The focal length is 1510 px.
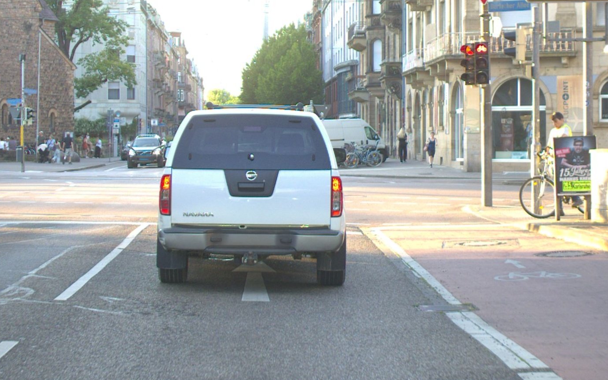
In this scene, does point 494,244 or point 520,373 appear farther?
point 494,244

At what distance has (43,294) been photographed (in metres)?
14.1

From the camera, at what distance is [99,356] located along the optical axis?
10.2 m

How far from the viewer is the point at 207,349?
34.8 ft

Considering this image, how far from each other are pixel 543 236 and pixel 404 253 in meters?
2.56

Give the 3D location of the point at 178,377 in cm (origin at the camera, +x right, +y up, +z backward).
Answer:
(-77, -115, -931)

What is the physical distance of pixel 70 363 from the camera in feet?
32.3

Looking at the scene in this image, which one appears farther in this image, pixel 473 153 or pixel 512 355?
pixel 473 153

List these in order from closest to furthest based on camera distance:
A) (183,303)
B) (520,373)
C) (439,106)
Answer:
1. (520,373)
2. (183,303)
3. (439,106)

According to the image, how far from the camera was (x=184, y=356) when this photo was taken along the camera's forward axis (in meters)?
10.4

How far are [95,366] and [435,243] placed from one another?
1114cm

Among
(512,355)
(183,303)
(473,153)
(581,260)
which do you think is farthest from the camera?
(473,153)

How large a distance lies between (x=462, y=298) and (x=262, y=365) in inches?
190

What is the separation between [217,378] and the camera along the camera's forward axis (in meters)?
9.28

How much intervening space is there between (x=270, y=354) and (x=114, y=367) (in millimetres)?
1251

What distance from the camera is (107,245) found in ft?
64.8

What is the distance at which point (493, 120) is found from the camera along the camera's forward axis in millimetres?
60266

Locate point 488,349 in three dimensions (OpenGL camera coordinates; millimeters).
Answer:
(1310, -1123, -10697)

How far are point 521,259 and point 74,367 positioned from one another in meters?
8.96

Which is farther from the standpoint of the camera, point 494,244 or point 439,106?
point 439,106

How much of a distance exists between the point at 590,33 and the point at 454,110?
11.5m

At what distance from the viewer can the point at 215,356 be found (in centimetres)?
1030

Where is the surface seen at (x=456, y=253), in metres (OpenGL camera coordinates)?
(1.90, -0.79, -18.82)
